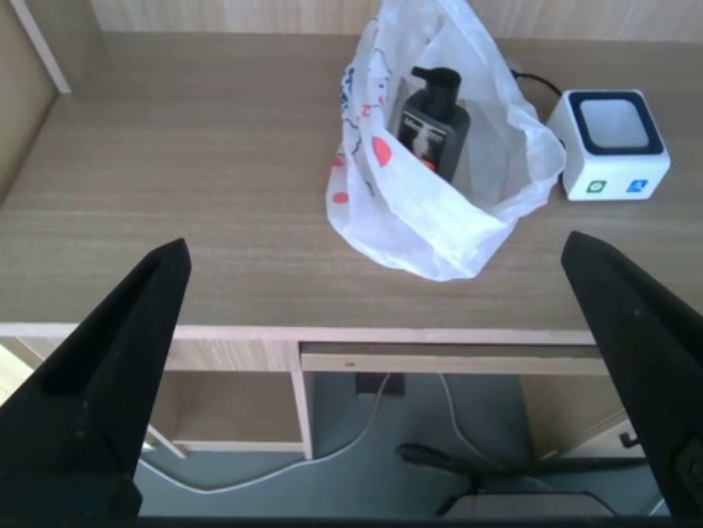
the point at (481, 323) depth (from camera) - 44 cm.
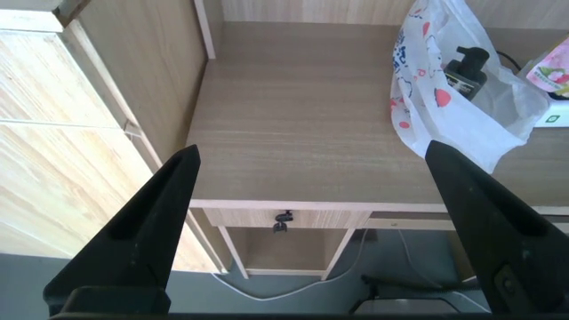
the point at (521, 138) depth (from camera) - 39 cm.
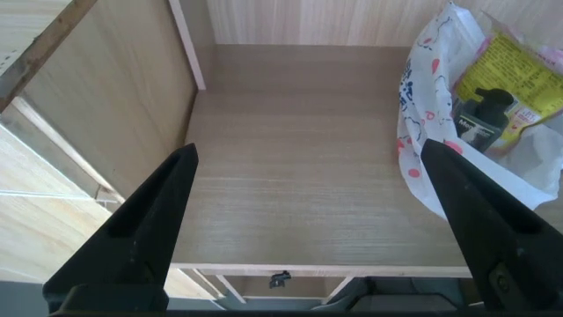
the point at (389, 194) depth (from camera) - 43 cm.
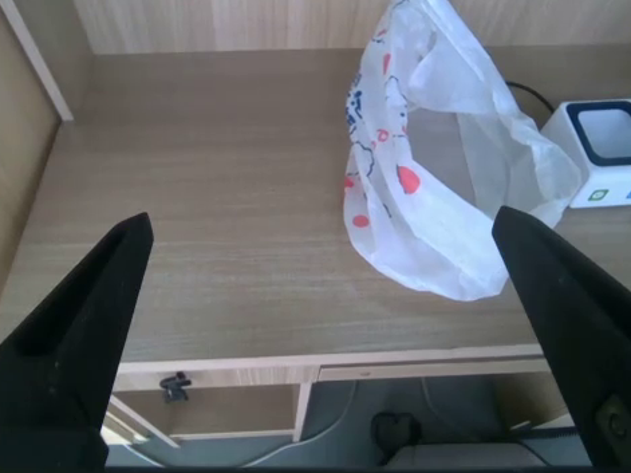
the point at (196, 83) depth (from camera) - 59 cm.
